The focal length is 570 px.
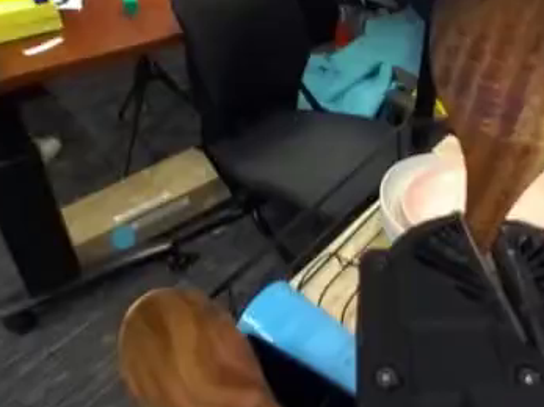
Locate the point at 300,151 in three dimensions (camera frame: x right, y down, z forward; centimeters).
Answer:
(7.8, -14.1, 152.7)

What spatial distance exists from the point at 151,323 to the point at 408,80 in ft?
5.856

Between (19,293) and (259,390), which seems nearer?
(259,390)

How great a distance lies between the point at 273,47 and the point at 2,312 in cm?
100.1

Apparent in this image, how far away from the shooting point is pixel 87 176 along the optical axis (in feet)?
7.352

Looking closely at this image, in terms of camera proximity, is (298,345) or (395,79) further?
(395,79)

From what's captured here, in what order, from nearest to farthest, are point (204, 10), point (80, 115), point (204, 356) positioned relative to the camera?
point (204, 356) → point (204, 10) → point (80, 115)

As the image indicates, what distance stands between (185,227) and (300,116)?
1.817 ft

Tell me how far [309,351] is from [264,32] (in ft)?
3.853

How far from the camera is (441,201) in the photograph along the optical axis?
0.652 metres

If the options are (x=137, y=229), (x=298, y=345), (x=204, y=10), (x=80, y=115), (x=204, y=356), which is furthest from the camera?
(x=80, y=115)

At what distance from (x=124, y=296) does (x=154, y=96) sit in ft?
3.880

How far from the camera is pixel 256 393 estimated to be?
34.6 cm

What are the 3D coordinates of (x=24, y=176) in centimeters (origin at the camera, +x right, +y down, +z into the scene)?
(-57.5, -6.7, 143.6)

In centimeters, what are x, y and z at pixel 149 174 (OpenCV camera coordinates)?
(-41.5, -10.2, 204.9)

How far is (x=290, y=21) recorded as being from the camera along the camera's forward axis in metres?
1.554

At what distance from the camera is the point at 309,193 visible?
138.8 centimetres

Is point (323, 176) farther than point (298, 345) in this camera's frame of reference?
Yes

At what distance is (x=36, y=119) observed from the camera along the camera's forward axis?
8.403ft

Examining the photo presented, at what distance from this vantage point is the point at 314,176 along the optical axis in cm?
143.7

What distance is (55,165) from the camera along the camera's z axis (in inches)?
90.64

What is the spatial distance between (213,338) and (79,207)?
1687 millimetres

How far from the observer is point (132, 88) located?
8.258 ft
